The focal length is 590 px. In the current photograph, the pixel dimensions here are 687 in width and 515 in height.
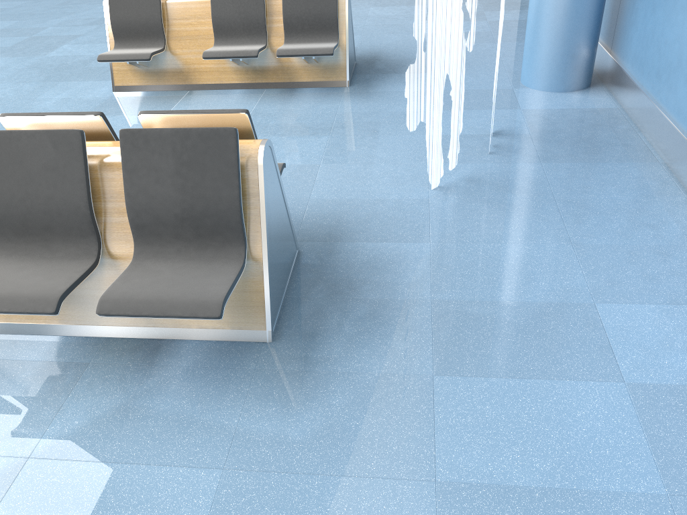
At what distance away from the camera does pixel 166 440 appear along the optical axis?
2214 mm

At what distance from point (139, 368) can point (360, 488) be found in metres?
1.11

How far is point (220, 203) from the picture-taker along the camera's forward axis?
2.42 metres

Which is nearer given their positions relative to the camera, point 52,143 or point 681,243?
point 52,143

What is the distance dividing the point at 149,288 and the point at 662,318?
85.8 inches

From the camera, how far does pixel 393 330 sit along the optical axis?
2.65 meters

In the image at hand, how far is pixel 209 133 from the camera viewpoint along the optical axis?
2366 mm

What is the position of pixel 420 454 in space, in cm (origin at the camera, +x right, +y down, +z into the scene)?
(27, 70, 210)

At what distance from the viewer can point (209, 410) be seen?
232 centimetres

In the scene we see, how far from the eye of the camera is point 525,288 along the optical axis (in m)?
2.84

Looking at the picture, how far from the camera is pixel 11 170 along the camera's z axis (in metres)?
2.50

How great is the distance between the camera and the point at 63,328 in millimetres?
2734

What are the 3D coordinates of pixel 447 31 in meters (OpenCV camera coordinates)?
(0.57, -1.23, 3.24)

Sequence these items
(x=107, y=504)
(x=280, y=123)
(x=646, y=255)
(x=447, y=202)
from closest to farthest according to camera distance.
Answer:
(x=107, y=504) < (x=646, y=255) < (x=447, y=202) < (x=280, y=123)

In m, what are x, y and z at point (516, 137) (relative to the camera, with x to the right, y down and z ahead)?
(1.25, -0.87, 4.29)

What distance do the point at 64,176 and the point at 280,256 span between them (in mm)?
985

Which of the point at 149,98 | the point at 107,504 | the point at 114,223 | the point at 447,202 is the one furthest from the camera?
the point at 149,98

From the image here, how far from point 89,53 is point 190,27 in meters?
2.15

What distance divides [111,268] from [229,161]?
760 millimetres

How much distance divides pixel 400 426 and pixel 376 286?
86 centimetres

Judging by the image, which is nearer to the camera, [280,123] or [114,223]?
[114,223]

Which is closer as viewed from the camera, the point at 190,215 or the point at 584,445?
the point at 584,445

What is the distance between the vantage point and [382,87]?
17.6 ft
